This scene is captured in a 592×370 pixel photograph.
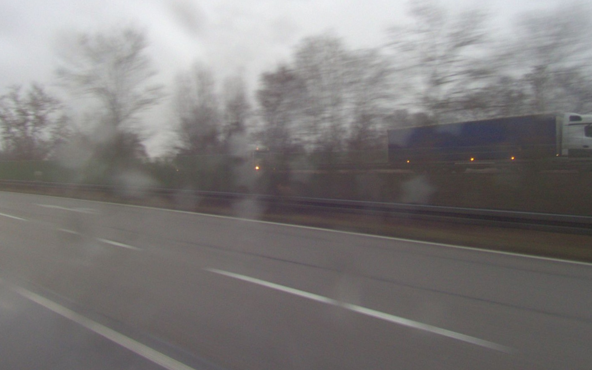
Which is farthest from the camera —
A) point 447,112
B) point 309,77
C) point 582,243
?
point 309,77

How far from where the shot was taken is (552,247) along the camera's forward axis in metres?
7.36

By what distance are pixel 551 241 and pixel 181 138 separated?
31181 mm

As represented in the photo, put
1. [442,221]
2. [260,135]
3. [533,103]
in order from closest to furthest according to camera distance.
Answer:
[442,221]
[533,103]
[260,135]

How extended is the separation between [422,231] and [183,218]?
6.34 metres

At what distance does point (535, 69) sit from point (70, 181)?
2326cm

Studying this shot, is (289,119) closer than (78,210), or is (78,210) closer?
(78,210)

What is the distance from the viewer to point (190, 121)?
3251 centimetres

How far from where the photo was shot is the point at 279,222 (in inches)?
422

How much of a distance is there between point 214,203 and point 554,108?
15949 millimetres

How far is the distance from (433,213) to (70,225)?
875 centimetres

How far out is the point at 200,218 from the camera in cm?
1179

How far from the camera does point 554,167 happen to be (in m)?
19.8

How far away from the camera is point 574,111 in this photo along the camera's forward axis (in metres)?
18.3

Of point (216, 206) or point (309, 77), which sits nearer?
point (216, 206)

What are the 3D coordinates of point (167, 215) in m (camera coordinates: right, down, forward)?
(-3.87, 0.91, 12.54)

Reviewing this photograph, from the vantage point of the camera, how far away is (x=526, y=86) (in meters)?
20.4

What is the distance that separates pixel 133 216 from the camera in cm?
1237

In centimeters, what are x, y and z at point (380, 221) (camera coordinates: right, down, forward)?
(200, 83, 1021)

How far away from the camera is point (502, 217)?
806cm

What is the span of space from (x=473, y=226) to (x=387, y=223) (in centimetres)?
184

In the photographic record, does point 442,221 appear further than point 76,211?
No

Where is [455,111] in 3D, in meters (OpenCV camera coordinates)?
(9.12, -4.15, 24.50)
